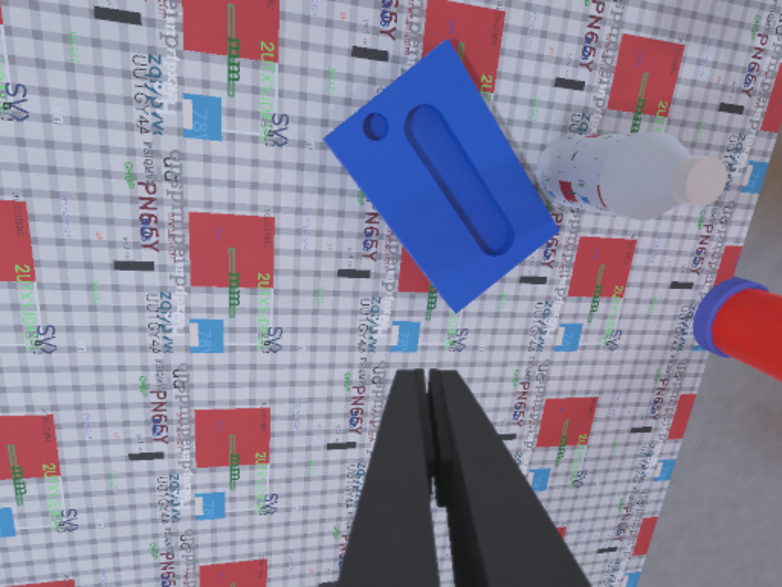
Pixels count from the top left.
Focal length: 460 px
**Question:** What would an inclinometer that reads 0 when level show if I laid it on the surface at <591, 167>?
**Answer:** 90°.

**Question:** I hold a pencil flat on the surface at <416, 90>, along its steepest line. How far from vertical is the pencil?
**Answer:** 90°.

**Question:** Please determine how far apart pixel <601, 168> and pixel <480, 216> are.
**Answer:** 4 inches.

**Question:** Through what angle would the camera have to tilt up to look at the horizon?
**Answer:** 68°.

